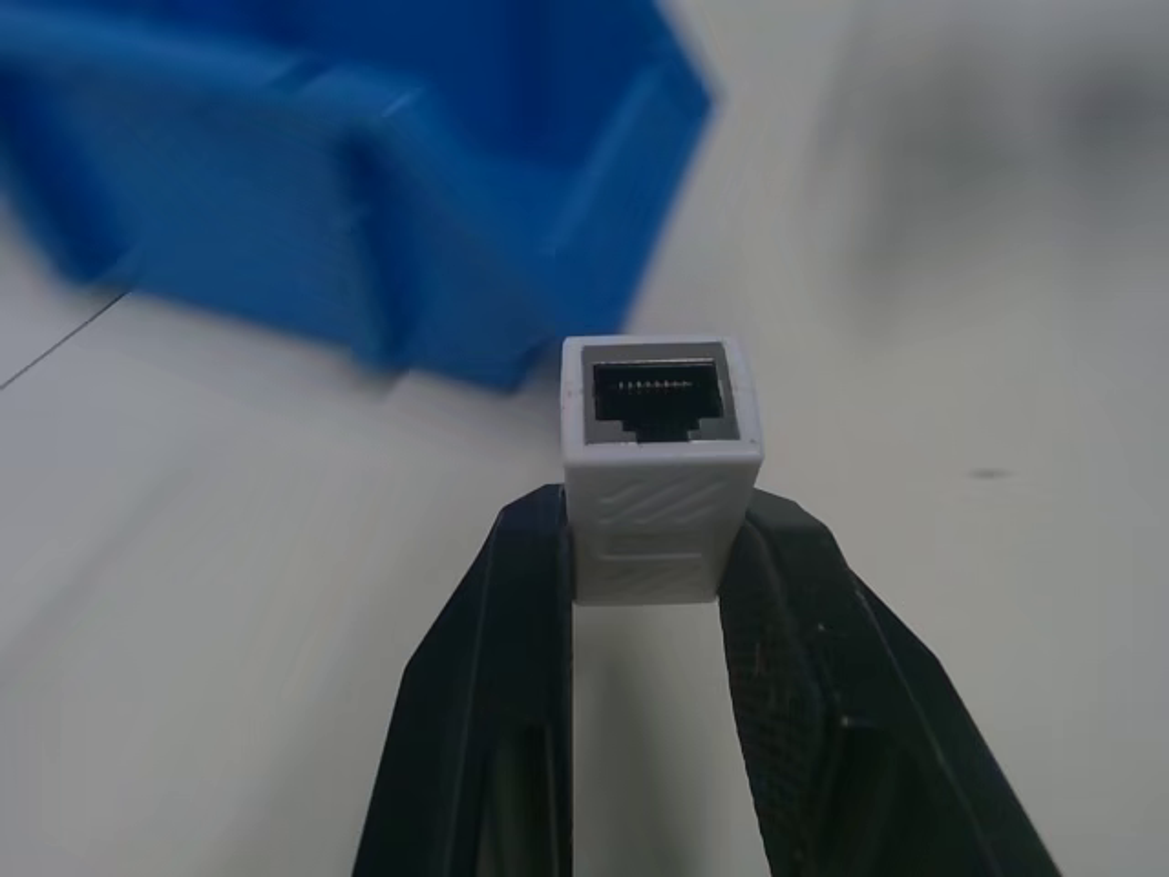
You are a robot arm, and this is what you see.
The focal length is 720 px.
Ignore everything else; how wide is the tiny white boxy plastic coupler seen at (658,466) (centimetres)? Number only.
2
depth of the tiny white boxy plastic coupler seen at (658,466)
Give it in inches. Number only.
3
